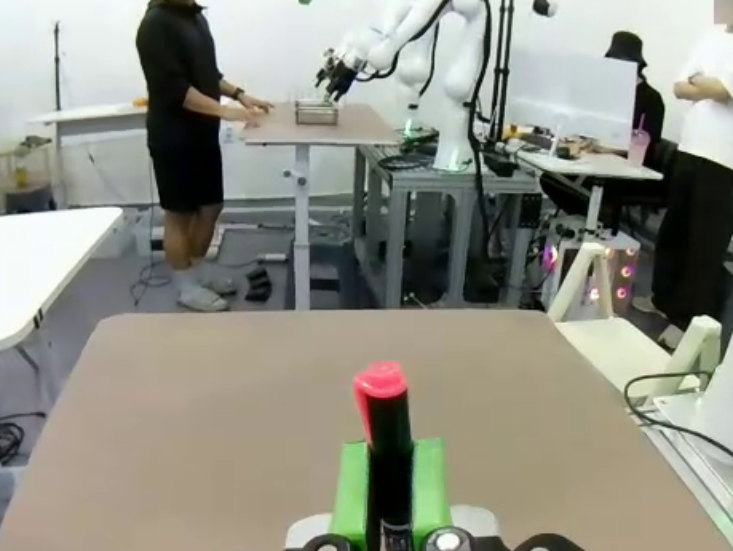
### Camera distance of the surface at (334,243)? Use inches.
114.0 in

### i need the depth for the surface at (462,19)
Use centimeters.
210.0 cm

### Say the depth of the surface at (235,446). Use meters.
0.493 m

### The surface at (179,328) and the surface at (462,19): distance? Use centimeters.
186.9 cm

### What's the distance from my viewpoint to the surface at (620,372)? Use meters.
1.048 m

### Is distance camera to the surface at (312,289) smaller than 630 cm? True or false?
true

